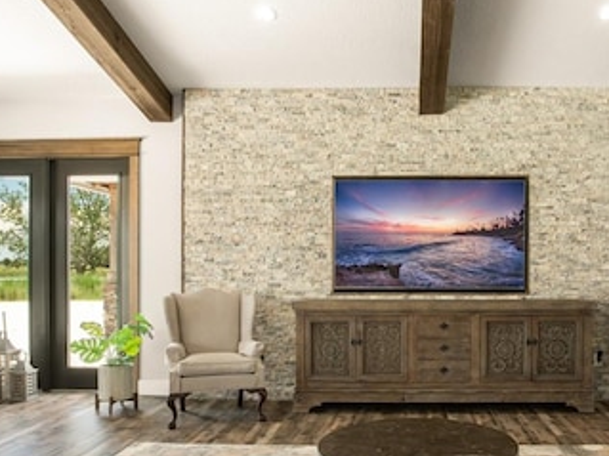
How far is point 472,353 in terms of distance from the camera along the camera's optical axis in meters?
4.69

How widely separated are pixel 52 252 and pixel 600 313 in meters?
5.29

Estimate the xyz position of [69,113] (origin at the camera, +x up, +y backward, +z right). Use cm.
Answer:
(107, -618, -219)

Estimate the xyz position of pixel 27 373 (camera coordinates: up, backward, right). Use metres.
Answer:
(-1.33, -5.70, -2.45)

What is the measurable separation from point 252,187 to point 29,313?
256 centimetres

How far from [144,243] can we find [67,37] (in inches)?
72.0

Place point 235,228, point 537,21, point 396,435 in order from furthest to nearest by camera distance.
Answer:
point 235,228, point 537,21, point 396,435

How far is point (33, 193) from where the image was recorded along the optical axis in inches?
248

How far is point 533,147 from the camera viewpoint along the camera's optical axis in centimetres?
526

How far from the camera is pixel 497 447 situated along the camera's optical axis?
2409 mm

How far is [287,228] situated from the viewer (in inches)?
220

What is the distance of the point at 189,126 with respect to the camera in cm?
584

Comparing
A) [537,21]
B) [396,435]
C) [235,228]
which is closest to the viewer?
[396,435]

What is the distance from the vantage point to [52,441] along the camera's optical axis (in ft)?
14.0

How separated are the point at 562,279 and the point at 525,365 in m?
0.99

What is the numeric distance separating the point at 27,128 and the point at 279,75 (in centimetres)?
256

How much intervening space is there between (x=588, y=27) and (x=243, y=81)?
119 inches

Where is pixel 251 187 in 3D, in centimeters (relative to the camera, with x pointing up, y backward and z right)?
(36, -567, -46)

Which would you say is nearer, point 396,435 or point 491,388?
point 396,435

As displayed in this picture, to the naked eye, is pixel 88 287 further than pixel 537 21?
Yes

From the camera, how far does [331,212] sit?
551 centimetres

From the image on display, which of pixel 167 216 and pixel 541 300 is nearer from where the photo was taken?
pixel 541 300

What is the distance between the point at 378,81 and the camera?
5.44 m
